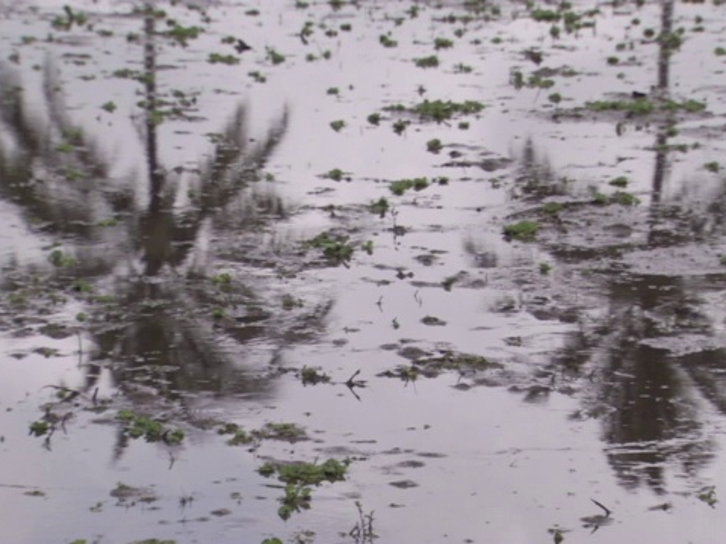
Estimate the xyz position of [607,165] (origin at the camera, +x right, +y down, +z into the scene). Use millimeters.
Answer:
(2663, -1162, 14575)

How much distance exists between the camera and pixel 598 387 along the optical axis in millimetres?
8987

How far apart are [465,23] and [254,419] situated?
1606cm

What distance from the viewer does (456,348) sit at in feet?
31.6

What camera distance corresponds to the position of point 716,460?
316 inches

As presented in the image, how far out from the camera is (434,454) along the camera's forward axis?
8128 millimetres

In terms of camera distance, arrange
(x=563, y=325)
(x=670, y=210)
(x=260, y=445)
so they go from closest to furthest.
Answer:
(x=260, y=445), (x=563, y=325), (x=670, y=210)

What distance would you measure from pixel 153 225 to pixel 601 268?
408 centimetres

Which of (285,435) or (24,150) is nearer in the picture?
(285,435)

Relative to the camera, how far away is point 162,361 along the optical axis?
30.4 ft

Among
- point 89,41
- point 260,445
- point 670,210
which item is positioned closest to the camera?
point 260,445

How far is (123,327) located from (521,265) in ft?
11.5

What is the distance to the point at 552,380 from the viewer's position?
911 centimetres

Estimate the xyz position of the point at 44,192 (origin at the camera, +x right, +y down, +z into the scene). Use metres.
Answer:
(-3.11, -0.78, 13.15)

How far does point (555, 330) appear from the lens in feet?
32.7

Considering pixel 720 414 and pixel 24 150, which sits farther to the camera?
pixel 24 150

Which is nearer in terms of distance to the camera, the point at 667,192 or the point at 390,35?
the point at 667,192

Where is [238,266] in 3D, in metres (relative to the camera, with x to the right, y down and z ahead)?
(-1.05, -0.04, 11.27)

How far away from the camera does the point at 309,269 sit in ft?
36.9

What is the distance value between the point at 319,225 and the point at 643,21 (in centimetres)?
1349

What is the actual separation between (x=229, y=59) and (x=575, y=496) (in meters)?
13.3

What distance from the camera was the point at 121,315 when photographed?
396 inches

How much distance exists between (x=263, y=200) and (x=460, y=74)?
6945 mm
